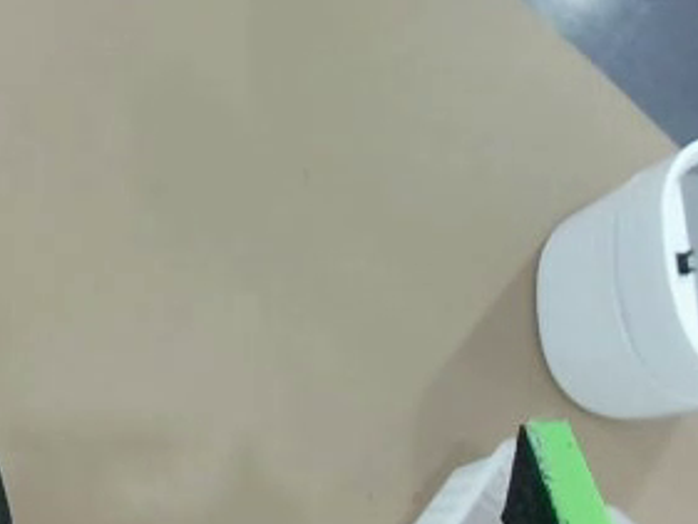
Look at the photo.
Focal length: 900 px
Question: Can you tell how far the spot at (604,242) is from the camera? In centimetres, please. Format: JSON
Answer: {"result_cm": 46.2}

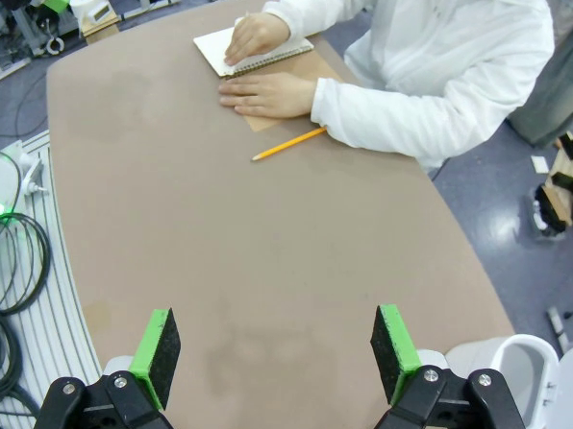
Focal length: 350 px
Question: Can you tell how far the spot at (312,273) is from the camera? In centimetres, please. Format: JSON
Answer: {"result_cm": 48.9}

